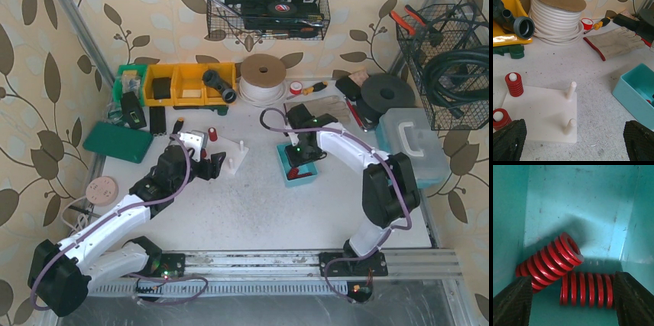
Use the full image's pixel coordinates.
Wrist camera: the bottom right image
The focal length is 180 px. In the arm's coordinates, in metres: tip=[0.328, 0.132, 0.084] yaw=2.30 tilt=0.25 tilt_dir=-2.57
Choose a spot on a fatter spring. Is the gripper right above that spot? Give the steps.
Fatter spring: pixel (550, 260)
Spot straight below the gripper: (568, 252)
Error right in the picture ≈ -0.014 m
Error up in the picture ≈ -0.006 m
Picture right, in the arm's axes = (cos(yaw), sin(yaw)) = (cos(2.30), sin(2.30)) = (-0.666, 0.746)
Picture up, in the arm's axes = (-sin(yaw), cos(yaw)) = (-0.746, -0.666)
Move = error right × picture right + error up × picture up = -0.014 × (-0.666, 0.746) + (-0.006) × (-0.746, -0.666) = (0.014, -0.006) m
New position = tip + move = (0.328, 0.132) + (0.014, -0.006) = (0.342, 0.126) m
Distance to move = √(0.014² + (-0.006)²) = 0.015 m
Lined up (within 0.02 m)? 0.015 < 0.02, so yes
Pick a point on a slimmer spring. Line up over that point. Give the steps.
Slimmer spring: pixel (588, 288)
Spot straight below the gripper: (568, 252)
Error right in the picture ≈ 0.017 m
Error up in the picture ≈ -0.035 m
Picture right, in the arm's axes = (cos(yaw), sin(yaw)) = (cos(2.30), sin(2.30)) = (-0.666, 0.746)
Picture up, in the arm's axes = (-sin(yaw), cos(yaw)) = (-0.746, -0.666)
Move = error right × picture right + error up × picture up = 0.017 × (-0.666, 0.746) + (-0.035) × (-0.746, -0.666) = (0.015, 0.036) m
New position = tip + move = (0.328, 0.132) + (0.015, 0.036) = (0.343, 0.168) m
Distance to move = √(0.015² + 0.036²) = 0.039 m
Lined up to begin with (within 0.02 m)? 0.039 ≥ 0.02, so no
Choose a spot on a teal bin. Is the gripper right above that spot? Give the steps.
Teal bin: pixel (500, 203)
Spot straight below the gripper: (568, 252)
Error right in the picture ≈ -0.040 m
Error up in the picture ≈ 0.041 m
Picture right, in the arm's axes = (cos(yaw), sin(yaw)) = (cos(2.30), sin(2.30)) = (-0.666, 0.746)
Picture up, in the arm's axes = (-sin(yaw), cos(yaw)) = (-0.746, -0.666)
Move = error right × picture right + error up × picture up = -0.040 × (-0.666, 0.746) + 0.041 × (-0.746, -0.666) = (-0.004, -0.057) m
New position = tip + move = (0.328, 0.132) + (-0.004, -0.057) = (0.324, 0.075) m
Distance to move = √((-0.004)² + (-0.057)²) = 0.057 m
Lined up (within 0.02 m)? 0.057 ≥ 0.02, so no
